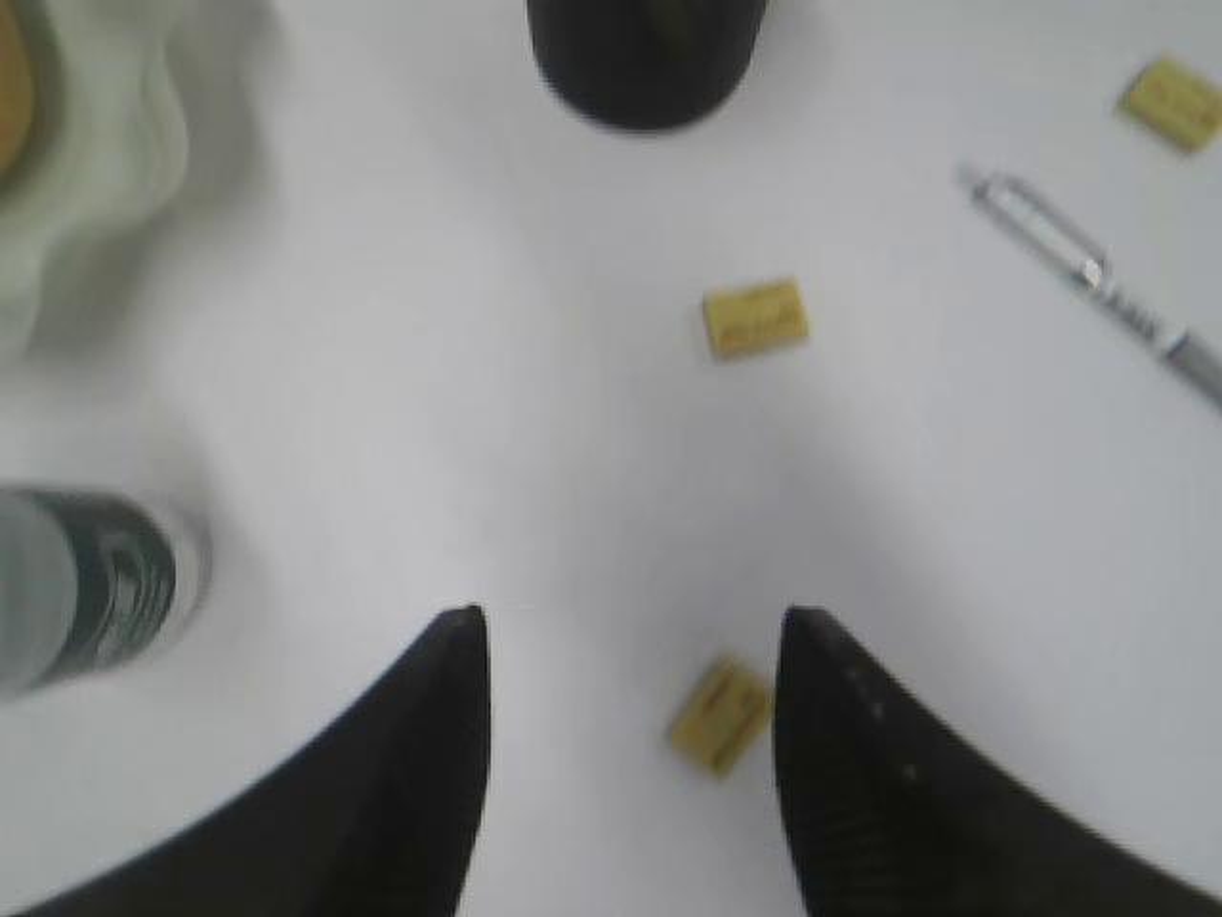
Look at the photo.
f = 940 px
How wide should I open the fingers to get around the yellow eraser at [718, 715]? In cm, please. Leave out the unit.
2.3
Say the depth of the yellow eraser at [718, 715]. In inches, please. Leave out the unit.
11.5
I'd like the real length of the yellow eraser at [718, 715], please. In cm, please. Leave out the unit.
3.4
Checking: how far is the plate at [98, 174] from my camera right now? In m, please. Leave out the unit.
0.306
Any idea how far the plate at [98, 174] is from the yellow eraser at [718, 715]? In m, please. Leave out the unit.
0.262
